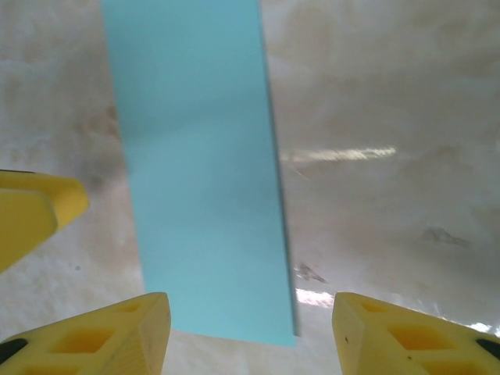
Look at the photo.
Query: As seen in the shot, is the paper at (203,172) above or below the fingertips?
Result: In the shot, the paper at (203,172) is above the fingertips.
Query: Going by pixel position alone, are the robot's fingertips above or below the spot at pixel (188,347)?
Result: The robot's fingertips appear above the spot at pixel (188,347) in the image.
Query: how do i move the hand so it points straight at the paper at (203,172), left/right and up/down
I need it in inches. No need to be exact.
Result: Shift it 1 inch to the left and 1 inch up.
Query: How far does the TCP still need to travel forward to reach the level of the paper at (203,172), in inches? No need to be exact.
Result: Roughly 3 inches ahead of the tips.
